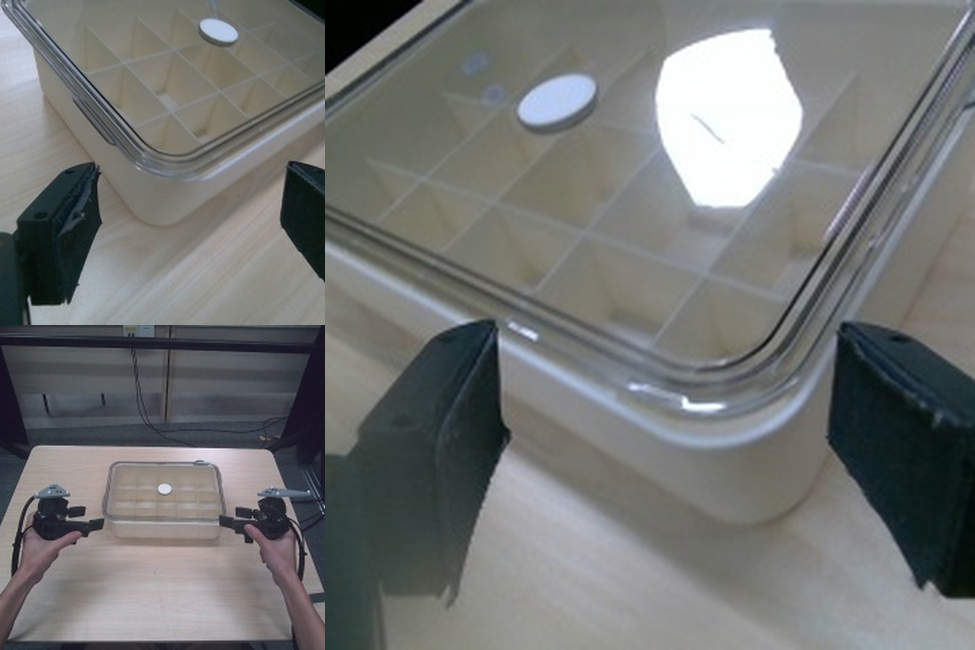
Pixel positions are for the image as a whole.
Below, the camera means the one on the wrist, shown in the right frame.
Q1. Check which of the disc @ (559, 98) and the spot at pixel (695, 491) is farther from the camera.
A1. the disc @ (559, 98)

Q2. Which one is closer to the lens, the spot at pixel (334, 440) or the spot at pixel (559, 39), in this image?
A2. the spot at pixel (334, 440)

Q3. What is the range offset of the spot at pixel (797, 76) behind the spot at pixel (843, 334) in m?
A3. ~0.175 metres

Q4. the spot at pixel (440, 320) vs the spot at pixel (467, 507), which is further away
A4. the spot at pixel (440, 320)

